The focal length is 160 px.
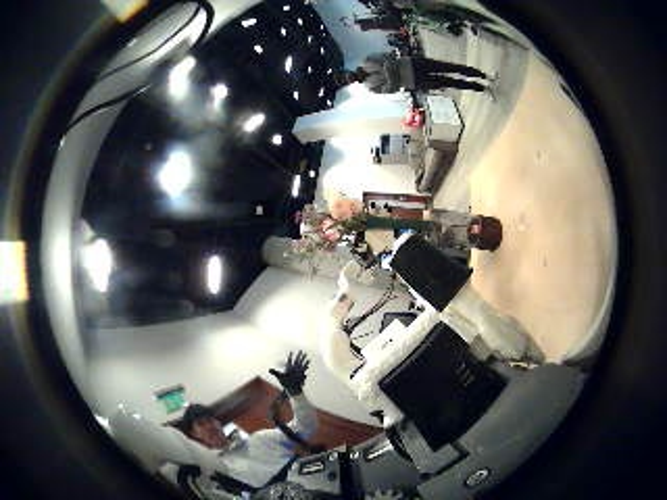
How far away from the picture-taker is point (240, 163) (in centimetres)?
288.0

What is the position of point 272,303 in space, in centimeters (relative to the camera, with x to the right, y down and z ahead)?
(-106.7, 106.2, 275.9)

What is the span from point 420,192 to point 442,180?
0.728 meters

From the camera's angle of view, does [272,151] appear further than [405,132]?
Yes

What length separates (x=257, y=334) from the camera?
2123 mm

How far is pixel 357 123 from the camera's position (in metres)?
3.074

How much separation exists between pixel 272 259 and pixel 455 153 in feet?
14.393

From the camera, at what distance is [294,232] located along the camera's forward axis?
4.524 metres

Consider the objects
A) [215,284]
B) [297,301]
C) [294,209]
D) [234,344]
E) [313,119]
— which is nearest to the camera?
[234,344]

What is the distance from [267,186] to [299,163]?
1849 mm

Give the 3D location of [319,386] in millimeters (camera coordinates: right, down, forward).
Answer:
(-100, 1557, 1377)

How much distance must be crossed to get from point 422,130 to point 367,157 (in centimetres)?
223.2

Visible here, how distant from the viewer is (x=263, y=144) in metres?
3.428

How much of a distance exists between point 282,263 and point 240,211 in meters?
1.500

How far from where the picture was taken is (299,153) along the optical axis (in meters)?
4.914

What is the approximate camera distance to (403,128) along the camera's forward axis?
2.786 metres

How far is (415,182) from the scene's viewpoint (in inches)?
129.50

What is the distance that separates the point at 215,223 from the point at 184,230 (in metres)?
0.642

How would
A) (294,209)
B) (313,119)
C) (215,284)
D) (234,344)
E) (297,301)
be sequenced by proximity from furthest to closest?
(294,209)
(313,119)
(297,301)
(215,284)
(234,344)

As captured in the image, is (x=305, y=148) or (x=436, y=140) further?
(x=305, y=148)

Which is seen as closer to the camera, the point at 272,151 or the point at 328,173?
the point at 272,151

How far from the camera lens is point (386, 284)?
2589 mm

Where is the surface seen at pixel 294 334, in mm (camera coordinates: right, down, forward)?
(-512, 1325, 2158)
